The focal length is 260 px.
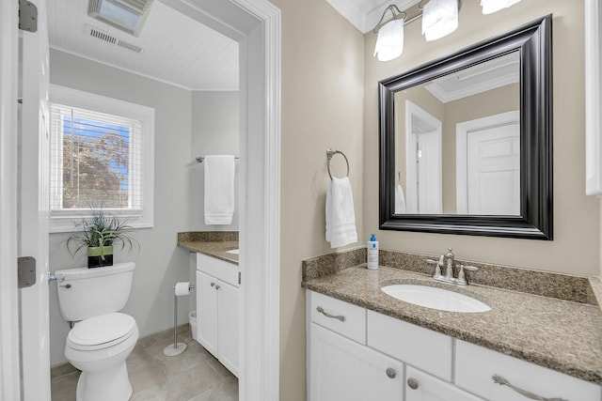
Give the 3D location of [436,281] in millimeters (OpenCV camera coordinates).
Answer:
(673, 401, 1306)

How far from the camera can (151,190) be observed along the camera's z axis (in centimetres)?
236

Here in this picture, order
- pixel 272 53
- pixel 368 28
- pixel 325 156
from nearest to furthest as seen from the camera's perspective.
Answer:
pixel 272 53
pixel 325 156
pixel 368 28

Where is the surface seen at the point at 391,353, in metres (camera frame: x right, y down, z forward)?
(0.34, 0.58, 0.99)

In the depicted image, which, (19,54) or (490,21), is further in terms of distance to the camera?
(490,21)

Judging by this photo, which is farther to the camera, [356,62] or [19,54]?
[356,62]

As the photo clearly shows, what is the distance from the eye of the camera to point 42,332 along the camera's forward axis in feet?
2.79

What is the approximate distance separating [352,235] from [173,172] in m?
1.89

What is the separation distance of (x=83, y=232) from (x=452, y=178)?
2.57 meters

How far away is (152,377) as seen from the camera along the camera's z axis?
186 centimetres

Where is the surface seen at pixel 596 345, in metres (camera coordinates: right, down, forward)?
(0.81, 0.40, 0.73)

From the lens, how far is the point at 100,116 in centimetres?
218

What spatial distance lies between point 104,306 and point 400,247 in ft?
6.98

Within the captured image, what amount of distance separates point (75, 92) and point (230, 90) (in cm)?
124

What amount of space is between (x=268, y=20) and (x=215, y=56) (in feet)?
3.71

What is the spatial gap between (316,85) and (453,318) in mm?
1200

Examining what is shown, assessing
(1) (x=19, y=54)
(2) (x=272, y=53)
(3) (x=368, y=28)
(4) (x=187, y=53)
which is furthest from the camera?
(4) (x=187, y=53)

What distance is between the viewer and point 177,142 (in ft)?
8.32

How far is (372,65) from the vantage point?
170 centimetres

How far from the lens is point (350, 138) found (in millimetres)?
1618

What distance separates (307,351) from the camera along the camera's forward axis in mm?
1308

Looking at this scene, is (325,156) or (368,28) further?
(368,28)

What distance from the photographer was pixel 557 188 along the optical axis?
1.08 metres
